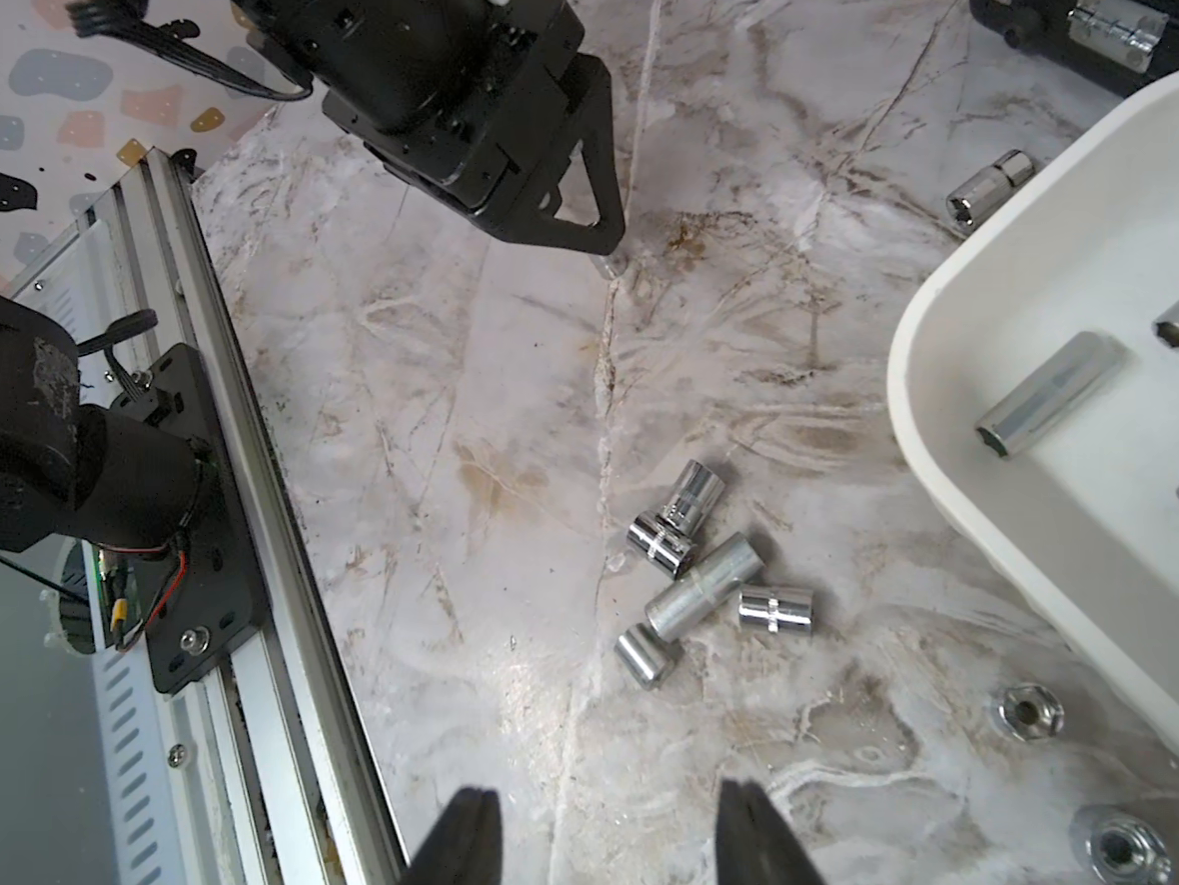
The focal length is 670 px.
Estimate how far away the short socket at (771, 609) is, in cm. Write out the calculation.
Physical size ~ 2.6 cm
Edges: (738, 608), (812, 611)
Apparent size = sqrt((812 - 738)**2 + (611 - 608)**2) = 74 px
Distance = focal length * physical size / apparent size = 670 * 2.6 / 74 = 23.5 cm
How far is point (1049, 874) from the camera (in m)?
0.203
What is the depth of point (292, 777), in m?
0.310
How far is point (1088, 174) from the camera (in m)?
0.210
